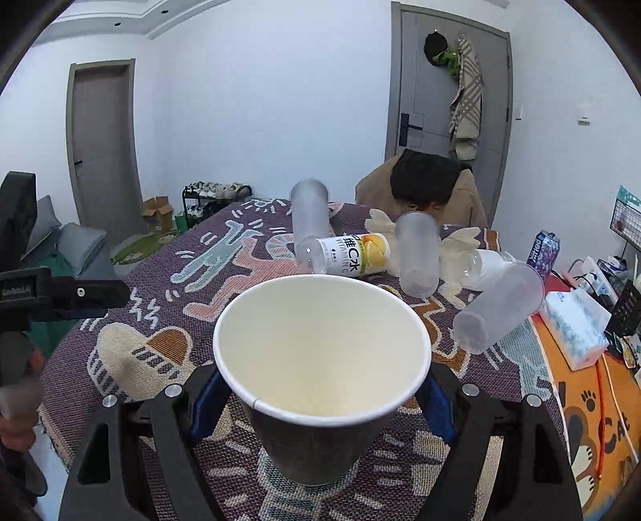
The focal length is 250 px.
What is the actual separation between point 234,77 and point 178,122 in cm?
71.4

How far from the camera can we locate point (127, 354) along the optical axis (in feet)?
0.71

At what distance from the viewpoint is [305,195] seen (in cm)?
46.7

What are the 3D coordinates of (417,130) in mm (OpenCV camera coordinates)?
(656, -977, 1366)

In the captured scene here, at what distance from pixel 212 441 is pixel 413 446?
0.566ft

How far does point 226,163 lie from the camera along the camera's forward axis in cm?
184.2

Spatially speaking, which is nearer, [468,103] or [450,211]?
[450,211]

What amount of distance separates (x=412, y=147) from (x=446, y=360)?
1618mm

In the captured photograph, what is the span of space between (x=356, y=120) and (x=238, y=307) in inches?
68.82

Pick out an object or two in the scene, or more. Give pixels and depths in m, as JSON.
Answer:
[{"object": "bottle", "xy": [349, 254], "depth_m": 0.336}, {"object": "desk", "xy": [224, 256], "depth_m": 0.421}, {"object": "paper cup", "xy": [321, 361], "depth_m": 0.103}]

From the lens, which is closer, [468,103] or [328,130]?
[468,103]

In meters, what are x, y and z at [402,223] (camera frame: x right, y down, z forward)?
(0.145, -0.089, 0.411)

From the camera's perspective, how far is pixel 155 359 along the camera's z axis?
221mm

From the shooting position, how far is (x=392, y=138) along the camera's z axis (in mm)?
1449

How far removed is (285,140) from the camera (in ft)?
5.38

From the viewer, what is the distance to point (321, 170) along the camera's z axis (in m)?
1.71

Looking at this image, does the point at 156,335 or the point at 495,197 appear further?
the point at 495,197

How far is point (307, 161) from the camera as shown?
169.7cm
